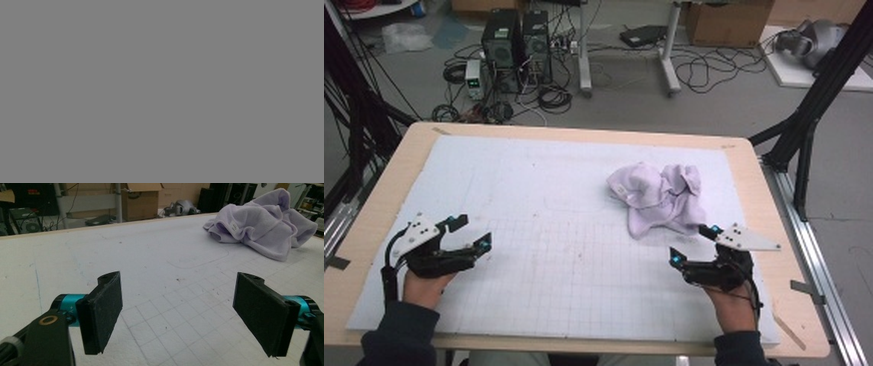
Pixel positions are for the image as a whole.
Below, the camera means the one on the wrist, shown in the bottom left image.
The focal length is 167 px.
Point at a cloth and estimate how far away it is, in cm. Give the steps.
Location: (263, 223)
Edges: (242, 205), (287, 256)
Span in the image = sqrt((287 - 242)^2 + (256 - 205)^2) = 68 px
True span ≈ 14.3 cm
Depth = focal length * true span / span in the image = 167 * 14.3 / 68 = 35.1 cm
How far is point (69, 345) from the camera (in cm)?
5.0
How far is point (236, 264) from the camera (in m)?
0.299
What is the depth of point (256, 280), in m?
0.089
